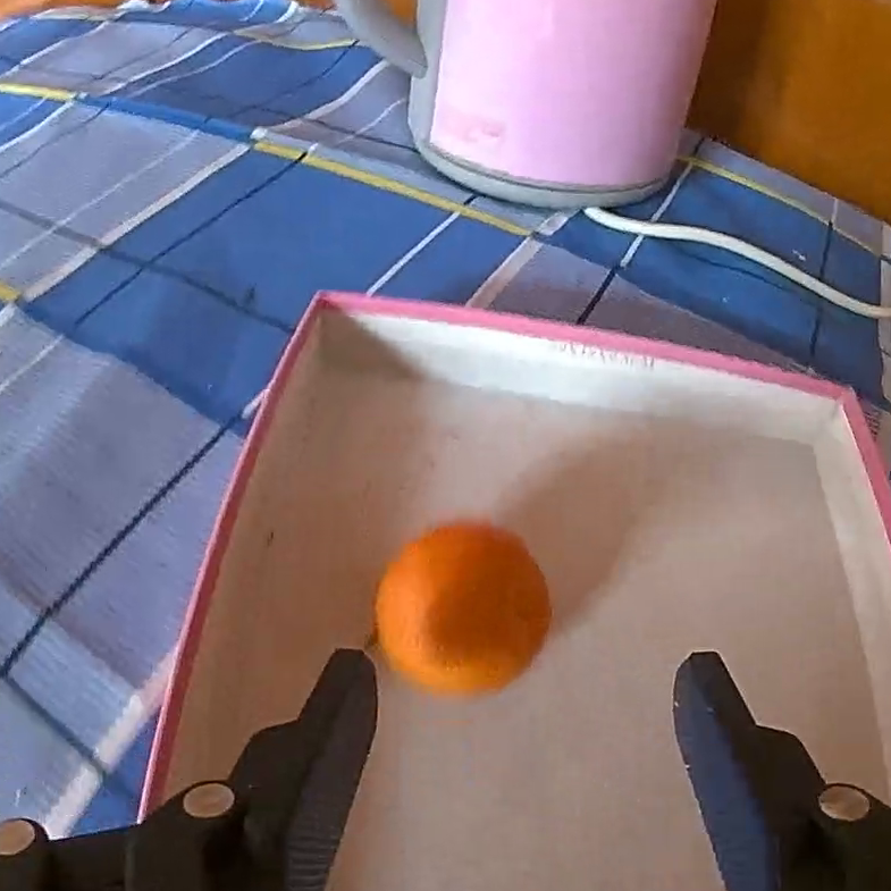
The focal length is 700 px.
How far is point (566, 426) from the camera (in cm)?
22.8
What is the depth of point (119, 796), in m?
0.13
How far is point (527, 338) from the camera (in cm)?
21.7
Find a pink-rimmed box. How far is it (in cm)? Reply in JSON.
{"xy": [774, 523], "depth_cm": 21.9}
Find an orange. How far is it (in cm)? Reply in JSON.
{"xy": [463, 607], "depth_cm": 14.5}
